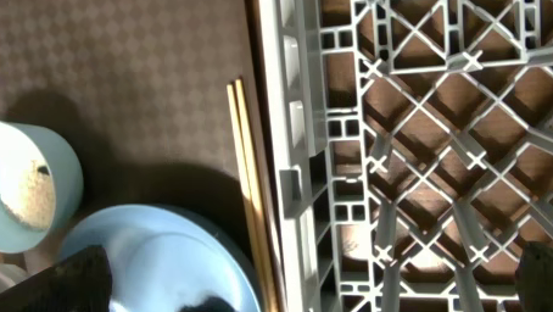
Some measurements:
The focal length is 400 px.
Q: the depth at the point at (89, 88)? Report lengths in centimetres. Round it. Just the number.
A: 38
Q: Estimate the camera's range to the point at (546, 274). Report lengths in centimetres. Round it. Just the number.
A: 8
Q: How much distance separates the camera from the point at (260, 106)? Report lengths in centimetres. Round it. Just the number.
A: 33
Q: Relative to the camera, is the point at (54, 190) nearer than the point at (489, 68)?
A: Nope.
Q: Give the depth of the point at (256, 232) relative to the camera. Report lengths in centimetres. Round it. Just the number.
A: 35
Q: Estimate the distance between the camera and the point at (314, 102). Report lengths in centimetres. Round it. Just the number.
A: 28
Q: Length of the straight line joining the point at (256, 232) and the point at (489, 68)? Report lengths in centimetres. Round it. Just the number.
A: 23
